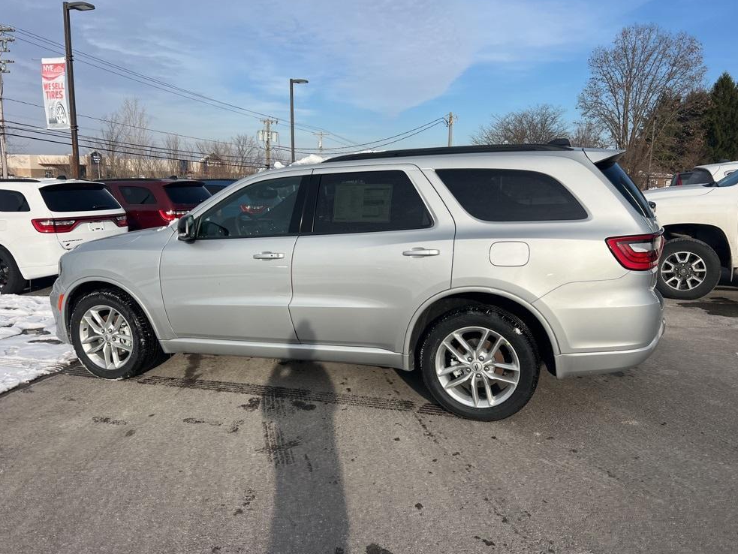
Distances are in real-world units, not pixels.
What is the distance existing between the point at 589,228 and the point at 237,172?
5350cm

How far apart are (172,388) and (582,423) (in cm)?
326

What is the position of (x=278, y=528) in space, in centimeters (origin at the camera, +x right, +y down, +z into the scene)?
(-45, 126, 259)

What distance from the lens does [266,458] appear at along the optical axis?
10.7ft

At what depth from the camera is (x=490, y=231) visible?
3.48 metres

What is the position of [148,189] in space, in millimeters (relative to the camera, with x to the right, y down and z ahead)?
(-4444, -1761, 10504)

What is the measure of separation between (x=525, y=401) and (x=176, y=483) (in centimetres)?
228

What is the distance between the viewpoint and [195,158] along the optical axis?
4779 cm

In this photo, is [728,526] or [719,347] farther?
[719,347]

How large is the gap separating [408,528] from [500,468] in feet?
2.62

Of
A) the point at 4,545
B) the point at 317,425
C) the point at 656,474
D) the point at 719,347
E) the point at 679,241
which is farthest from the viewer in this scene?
the point at 679,241

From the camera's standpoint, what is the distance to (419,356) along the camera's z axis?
3.87 meters

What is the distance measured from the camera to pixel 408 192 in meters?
3.75

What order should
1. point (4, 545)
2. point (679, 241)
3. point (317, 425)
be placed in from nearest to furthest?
1. point (4, 545)
2. point (317, 425)
3. point (679, 241)

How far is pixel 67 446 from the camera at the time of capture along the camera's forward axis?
11.3ft

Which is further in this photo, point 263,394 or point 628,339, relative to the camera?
point 263,394

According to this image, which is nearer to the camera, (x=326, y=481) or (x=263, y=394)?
(x=326, y=481)

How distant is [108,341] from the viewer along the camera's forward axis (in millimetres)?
4556

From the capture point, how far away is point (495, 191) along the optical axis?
3574 mm

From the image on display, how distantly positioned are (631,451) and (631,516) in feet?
2.32

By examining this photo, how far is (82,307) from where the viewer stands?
4.54 metres

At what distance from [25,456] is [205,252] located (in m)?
1.82

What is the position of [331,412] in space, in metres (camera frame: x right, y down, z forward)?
(-0.28, 1.01, 3.88)
